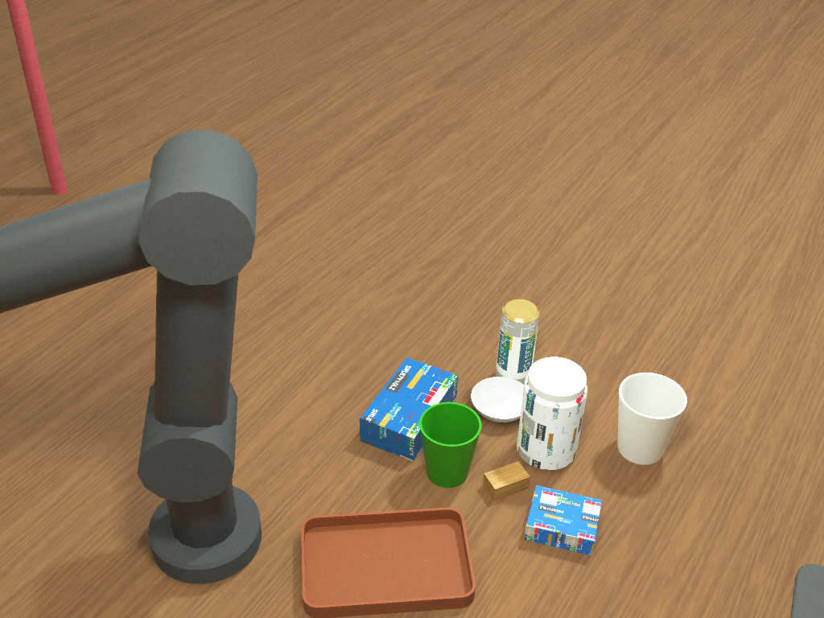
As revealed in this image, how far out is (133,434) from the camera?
54.30 inches

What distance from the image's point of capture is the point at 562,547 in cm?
124.1

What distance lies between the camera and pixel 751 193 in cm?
191.7

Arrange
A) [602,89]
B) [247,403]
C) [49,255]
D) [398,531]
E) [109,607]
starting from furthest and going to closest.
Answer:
1. [602,89]
2. [247,403]
3. [398,531]
4. [109,607]
5. [49,255]

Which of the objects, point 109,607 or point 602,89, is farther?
point 602,89

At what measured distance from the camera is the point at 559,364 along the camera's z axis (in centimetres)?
130.2

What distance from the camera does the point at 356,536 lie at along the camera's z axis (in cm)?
124.7

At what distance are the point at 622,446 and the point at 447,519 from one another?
0.270 m

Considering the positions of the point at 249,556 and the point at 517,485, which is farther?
the point at 517,485

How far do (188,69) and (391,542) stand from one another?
142.9 centimetres

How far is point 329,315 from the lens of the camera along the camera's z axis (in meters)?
1.594

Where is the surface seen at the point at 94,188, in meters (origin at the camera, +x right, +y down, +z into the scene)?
(-0.600, -0.227, 1.876)

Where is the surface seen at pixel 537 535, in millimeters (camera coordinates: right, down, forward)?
(156, 283, 1240)

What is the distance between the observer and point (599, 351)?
1.541 meters

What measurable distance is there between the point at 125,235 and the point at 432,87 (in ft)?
4.717

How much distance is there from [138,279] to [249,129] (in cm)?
53.6

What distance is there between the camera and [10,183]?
1883 mm
